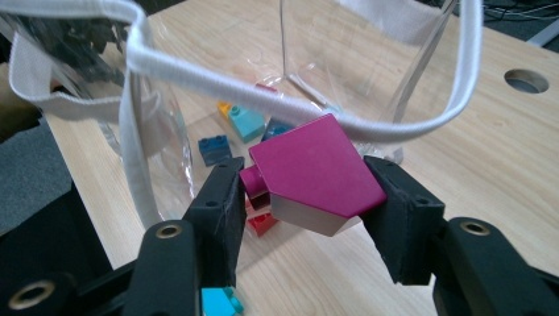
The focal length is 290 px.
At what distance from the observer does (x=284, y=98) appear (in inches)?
3.55

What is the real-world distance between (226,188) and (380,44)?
438 millimetres

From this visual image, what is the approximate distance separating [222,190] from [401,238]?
50mm

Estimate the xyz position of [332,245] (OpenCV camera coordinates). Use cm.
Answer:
(5.0, 8.0, 26.3)

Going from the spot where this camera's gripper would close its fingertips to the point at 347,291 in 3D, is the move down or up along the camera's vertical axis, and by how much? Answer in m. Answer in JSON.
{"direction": "down", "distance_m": 0.103}

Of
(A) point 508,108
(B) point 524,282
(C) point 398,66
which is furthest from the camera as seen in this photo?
(C) point 398,66

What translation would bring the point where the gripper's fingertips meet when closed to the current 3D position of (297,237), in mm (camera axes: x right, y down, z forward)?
(9, 66, 157)

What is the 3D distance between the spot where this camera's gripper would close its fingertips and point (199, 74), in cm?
5.4

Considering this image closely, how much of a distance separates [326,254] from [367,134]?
0.198 metres

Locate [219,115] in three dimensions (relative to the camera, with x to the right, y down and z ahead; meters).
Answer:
(-0.077, -0.057, 0.372)

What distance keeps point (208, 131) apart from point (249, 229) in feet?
0.471

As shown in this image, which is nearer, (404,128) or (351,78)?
(404,128)

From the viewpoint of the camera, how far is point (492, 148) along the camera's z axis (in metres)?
0.313

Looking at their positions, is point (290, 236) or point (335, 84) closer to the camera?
point (290, 236)

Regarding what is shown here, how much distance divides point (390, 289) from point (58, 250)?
15.76 inches

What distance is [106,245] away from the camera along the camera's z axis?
0.279 metres

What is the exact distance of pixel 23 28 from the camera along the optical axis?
0.541ft

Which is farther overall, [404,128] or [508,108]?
[508,108]

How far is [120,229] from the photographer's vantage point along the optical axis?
0.287 m

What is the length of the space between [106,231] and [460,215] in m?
0.349

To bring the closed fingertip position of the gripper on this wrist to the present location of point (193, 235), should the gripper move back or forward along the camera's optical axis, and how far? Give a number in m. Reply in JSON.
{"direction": "back", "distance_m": 0.046}

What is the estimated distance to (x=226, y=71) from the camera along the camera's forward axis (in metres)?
0.426

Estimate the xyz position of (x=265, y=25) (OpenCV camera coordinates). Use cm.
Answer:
(-2.2, -23.1, 49.4)

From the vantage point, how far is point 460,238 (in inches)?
2.43

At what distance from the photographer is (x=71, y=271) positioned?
0.353 metres

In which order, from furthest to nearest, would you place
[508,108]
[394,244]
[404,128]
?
[508,108]
[404,128]
[394,244]

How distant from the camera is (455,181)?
292 mm
